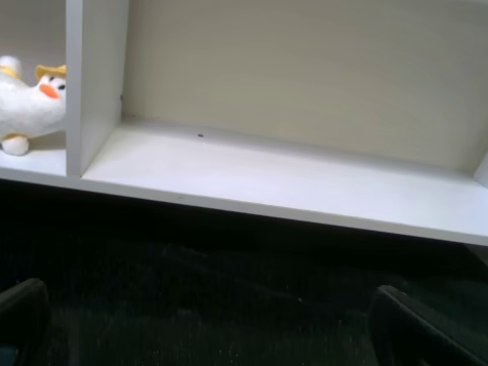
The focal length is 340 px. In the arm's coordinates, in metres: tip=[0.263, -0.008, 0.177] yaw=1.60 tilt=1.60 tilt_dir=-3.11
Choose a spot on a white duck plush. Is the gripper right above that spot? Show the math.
White duck plush: at (0, 111)
Spot straight below the gripper: below the picture
Gap right in the picture ~ -0.192 m
Gap up in the picture ~ 0.225 m
Picture right, in the arm's axes = (cos(yaw), sin(yaw)) = (cos(1.60), sin(1.60)) = (-0.029, 1.000)
Picture up, in the arm's axes = (-sin(yaw), cos(yaw)) = (-1.000, -0.029)
Move = gap right * picture right + gap up * picture up = -0.192 * (-0.029, 1.000) + 0.225 * (-1.000, -0.029) = (-0.219, -0.199) m
Target = tip + move = (0.263, -0.008) + (-0.219, -0.199) = (0.044, -0.207) m
Length of the move = sqrt((-0.219)**2 + (-0.199)**2) = 0.296 m
Lined up (within 0.02 m)? 0.296 >= 0.02, so no
